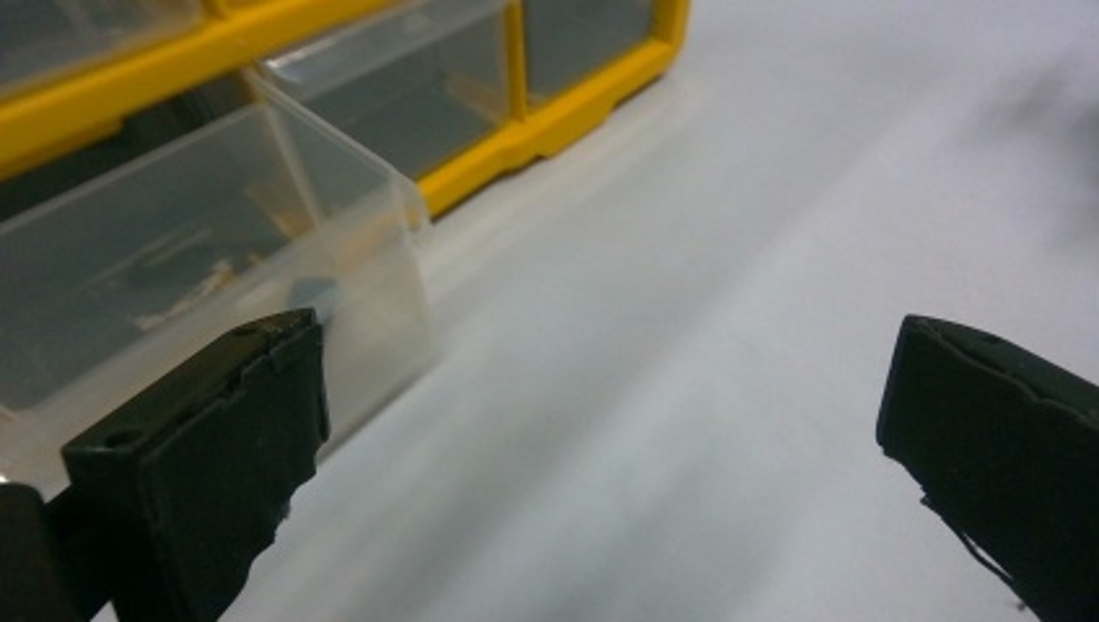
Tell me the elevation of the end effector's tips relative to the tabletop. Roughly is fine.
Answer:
104 mm.
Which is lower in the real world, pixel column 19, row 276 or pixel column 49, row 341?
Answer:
Pixel column 49, row 341.
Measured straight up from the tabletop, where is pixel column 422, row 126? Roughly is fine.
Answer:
49 mm.
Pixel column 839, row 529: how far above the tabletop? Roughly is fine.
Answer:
0 mm.
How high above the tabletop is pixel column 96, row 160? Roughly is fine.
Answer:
93 mm.
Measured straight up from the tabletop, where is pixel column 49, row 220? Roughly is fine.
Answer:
86 mm.
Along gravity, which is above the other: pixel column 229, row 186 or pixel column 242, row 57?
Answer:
Pixel column 242, row 57.
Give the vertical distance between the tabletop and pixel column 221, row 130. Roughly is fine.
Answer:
90 mm.
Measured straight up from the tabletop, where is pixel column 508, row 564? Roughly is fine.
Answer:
0 mm.
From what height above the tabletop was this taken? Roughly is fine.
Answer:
199 mm.
